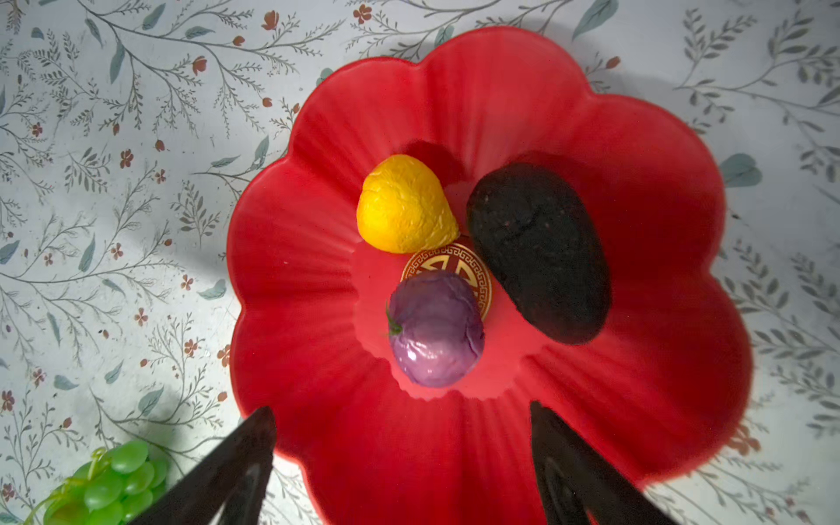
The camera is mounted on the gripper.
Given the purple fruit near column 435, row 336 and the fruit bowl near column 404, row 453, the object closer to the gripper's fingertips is the purple fruit.
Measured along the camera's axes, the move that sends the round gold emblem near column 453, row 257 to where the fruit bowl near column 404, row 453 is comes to 0.032 metres to the left, 0.109 metres down and 0.018 metres back.
